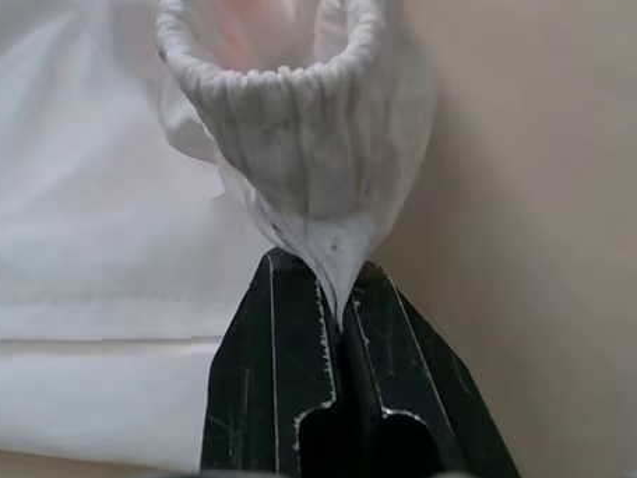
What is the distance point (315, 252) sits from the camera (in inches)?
2.84

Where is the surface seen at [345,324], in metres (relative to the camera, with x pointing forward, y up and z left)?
(0.068, -0.010, -0.003)

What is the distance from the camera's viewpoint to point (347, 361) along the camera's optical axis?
6.5 centimetres

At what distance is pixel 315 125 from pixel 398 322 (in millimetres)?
25

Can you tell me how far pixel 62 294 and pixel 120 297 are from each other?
0.061 ft

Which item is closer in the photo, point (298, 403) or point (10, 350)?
point (298, 403)

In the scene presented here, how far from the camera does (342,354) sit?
0.07 metres

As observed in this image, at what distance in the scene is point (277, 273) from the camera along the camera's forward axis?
74 millimetres

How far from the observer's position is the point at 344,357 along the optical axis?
65mm

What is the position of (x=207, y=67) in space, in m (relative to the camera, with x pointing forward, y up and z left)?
(0.062, 0.020, 0.013)

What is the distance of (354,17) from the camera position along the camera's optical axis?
2.58 inches

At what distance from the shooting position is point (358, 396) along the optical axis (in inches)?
2.43

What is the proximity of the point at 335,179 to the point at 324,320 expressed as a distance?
18 millimetres

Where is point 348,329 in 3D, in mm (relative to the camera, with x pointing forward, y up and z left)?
(67, -11, -3)

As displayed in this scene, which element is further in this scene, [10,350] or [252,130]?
[10,350]

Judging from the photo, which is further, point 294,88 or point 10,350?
point 10,350

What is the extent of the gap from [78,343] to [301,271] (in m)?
0.08

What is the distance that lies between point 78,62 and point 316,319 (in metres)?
0.17

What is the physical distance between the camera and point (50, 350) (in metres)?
0.13

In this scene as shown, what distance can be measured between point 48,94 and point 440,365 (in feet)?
0.60

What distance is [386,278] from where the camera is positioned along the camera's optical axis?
0.240 ft
